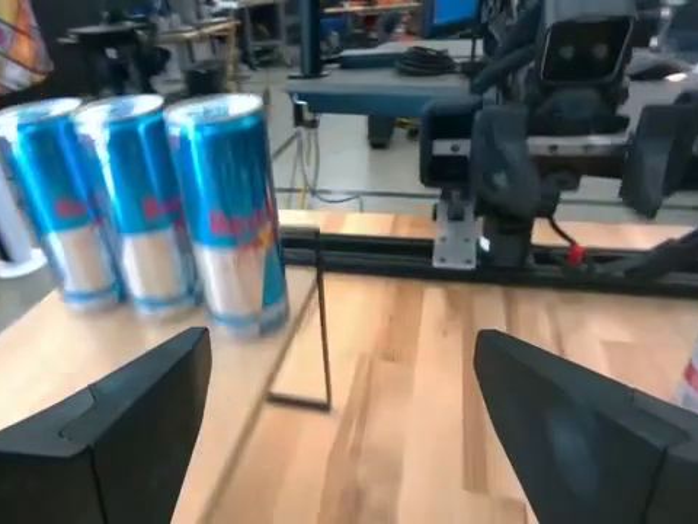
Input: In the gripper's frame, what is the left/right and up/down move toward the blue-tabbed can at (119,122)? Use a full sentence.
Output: Aligning the claw with the blue-tabbed can at (119,122) in the end effector's frame takes 4.2in to the left and 1.7in up.
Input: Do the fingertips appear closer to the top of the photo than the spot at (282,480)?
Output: Yes.
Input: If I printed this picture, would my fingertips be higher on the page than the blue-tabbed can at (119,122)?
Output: No.
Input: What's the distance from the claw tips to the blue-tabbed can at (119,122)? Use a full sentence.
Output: Distance from the claw tips to the blue-tabbed can at (119,122) is estimated at 7.8in.
